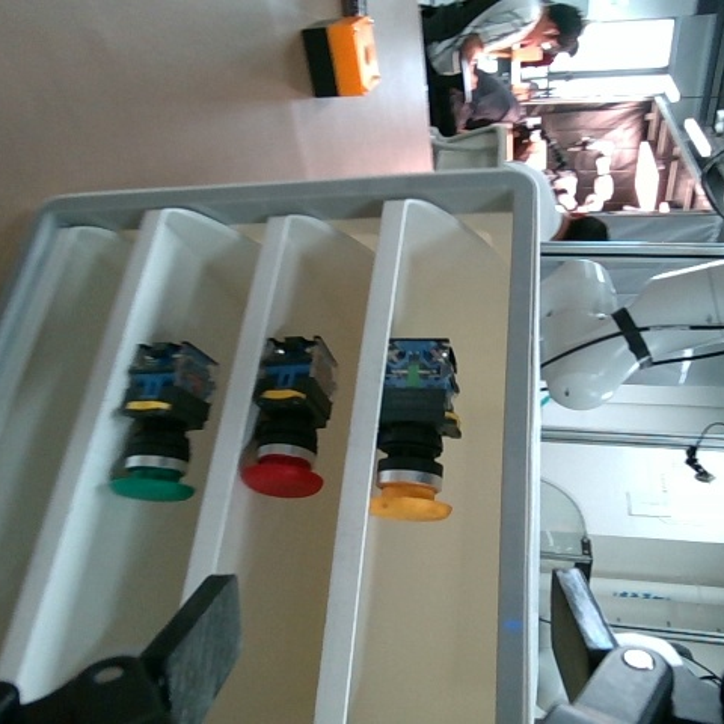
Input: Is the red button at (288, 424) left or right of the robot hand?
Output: left
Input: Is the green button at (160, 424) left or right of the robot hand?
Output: left
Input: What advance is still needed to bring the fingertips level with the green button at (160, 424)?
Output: 0.131 meters
